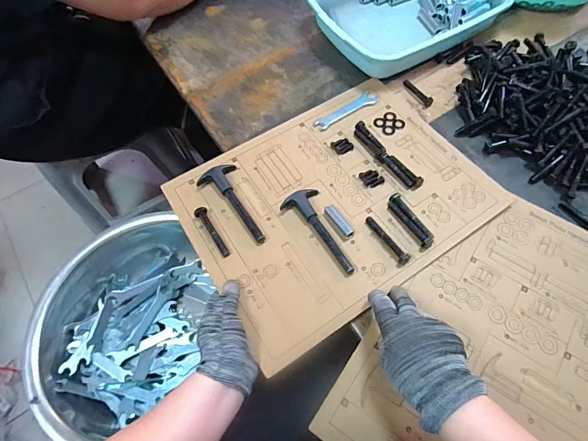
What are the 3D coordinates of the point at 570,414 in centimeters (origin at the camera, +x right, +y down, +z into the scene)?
(28.7, 20.2, 35.3)

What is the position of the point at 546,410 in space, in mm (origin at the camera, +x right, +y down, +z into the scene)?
(264, 198, 357)

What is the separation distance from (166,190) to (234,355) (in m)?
0.258

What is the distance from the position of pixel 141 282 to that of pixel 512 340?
0.584m

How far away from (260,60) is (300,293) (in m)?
0.430

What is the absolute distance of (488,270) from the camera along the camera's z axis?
427 mm

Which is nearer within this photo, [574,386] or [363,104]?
[574,386]

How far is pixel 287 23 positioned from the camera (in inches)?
27.19

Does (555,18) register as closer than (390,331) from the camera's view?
No

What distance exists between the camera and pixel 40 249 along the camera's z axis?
144.7cm

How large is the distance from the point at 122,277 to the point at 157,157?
0.420 m

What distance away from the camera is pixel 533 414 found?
0.356 meters

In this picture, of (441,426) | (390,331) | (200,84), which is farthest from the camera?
(200,84)

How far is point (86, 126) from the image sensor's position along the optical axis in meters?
0.807

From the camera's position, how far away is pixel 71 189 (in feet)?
3.415

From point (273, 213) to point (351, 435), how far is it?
10.75 inches

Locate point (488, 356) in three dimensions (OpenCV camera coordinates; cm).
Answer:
(21.6, 15.1, 38.4)

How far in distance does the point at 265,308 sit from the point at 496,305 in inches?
10.66

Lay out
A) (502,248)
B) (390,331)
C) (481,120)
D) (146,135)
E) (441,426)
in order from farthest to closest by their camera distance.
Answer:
(146,135), (481,120), (502,248), (390,331), (441,426)

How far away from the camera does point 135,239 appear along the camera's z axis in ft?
2.239

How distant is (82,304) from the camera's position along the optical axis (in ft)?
2.196

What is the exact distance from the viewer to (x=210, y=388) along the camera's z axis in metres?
0.355

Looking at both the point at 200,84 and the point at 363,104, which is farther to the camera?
the point at 200,84
